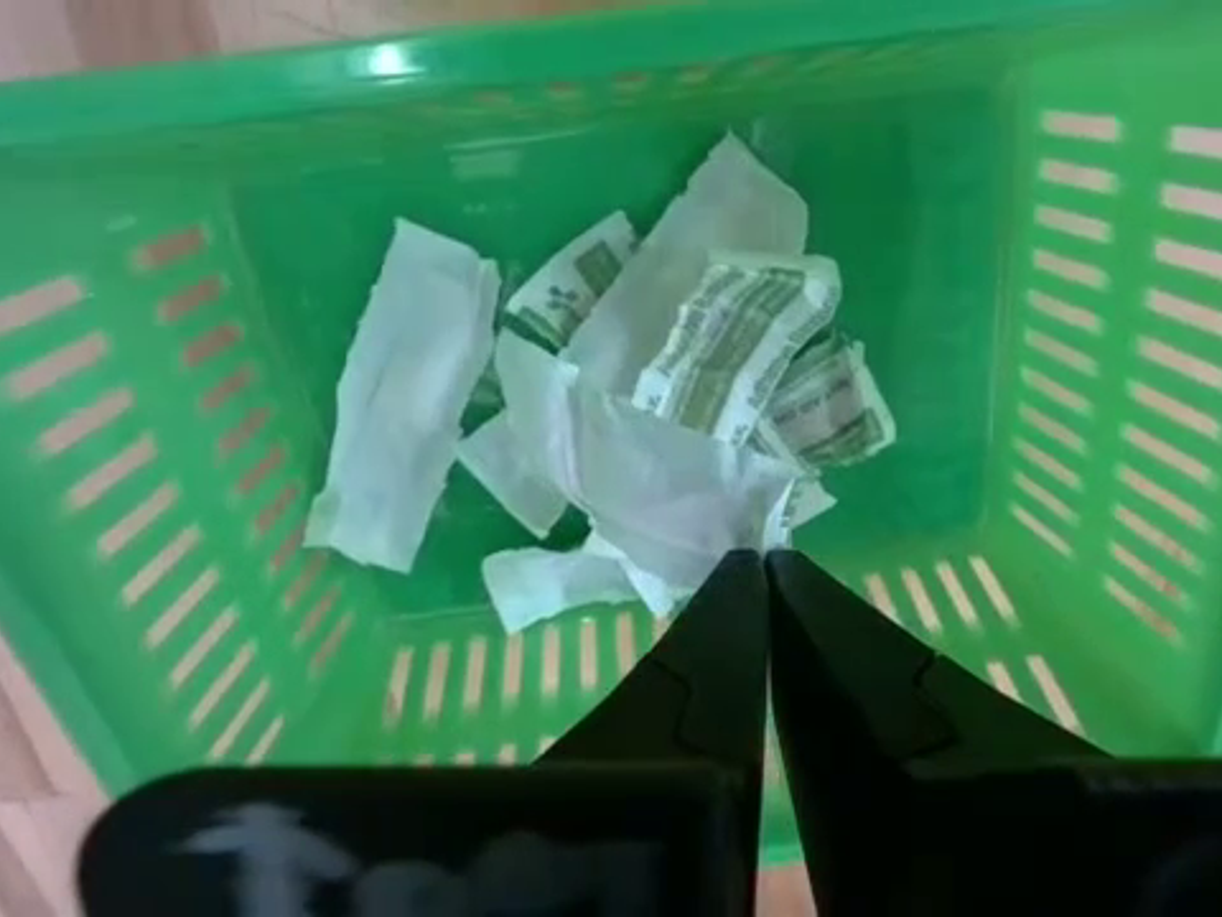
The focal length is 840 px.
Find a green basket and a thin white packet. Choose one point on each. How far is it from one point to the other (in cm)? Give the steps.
Green basket: at (1095, 174), depth ≈ 11.9 cm
Thin white packet: at (416, 357), depth ≈ 13.3 cm
Difference in the image plane ≈ 10.5 cm
Depth difference = 13.3 - 11.9 = 1.4 cm
Distance = √(difference in the image plane² + depth difference²) = √(10.5² + 1.4²) = 10.6 cm
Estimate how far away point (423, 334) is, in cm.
13.2
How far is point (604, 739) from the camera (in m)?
0.061
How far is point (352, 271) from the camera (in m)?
0.129
